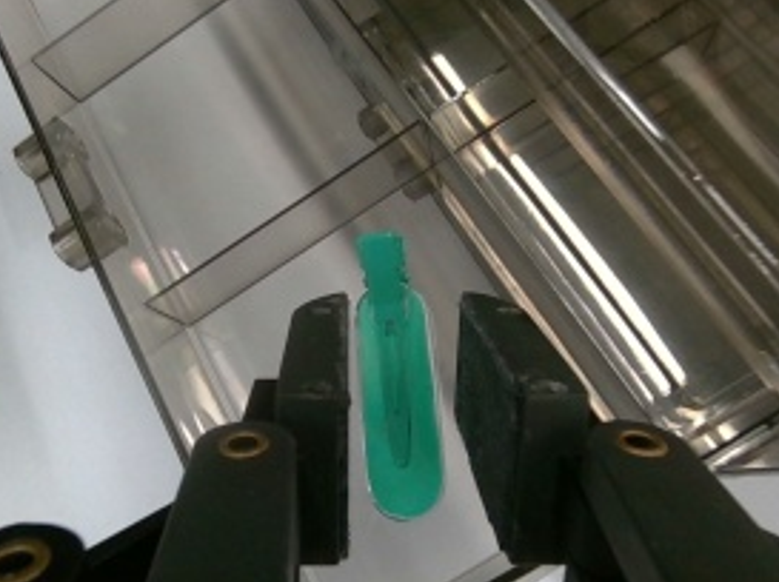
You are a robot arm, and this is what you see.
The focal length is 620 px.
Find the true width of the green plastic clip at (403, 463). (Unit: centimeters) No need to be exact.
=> It measures about 1 centimeter.
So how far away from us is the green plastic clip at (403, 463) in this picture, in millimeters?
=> Depth: 96 millimeters.
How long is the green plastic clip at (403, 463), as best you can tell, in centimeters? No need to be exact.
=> around 4 centimeters
